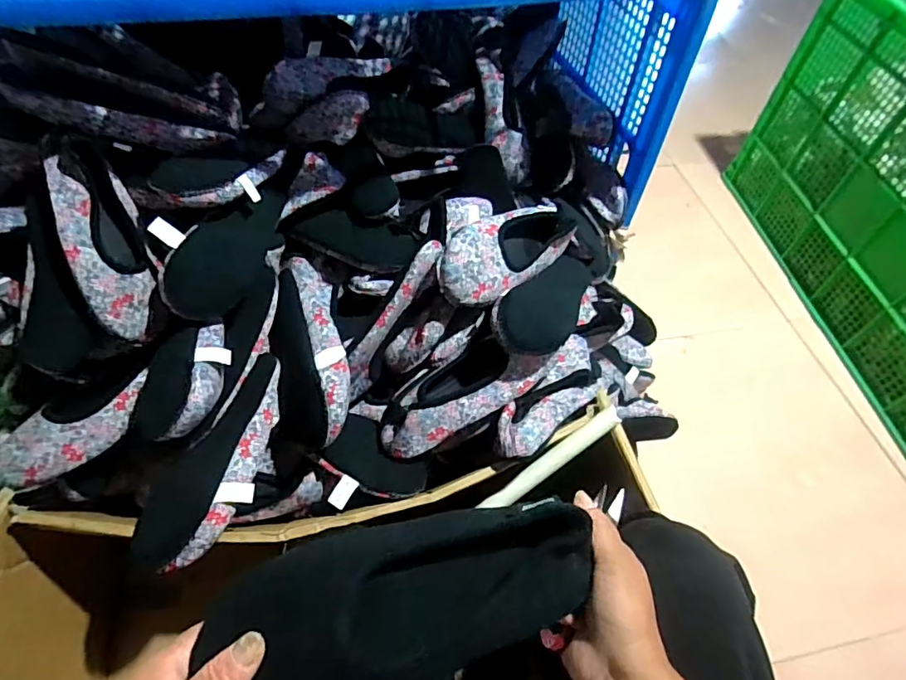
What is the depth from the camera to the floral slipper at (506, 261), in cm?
68.6
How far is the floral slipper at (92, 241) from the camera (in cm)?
60.8
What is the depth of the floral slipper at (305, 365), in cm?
66.9
